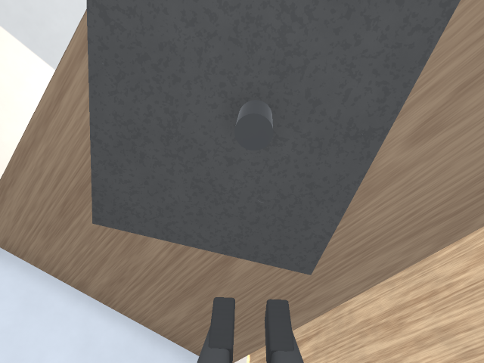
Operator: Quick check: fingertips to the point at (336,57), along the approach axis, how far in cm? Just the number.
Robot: 31.8
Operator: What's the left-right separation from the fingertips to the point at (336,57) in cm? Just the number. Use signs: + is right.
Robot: 10.9
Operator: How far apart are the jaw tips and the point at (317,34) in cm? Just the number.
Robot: 34.1
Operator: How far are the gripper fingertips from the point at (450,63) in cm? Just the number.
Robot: 40.6
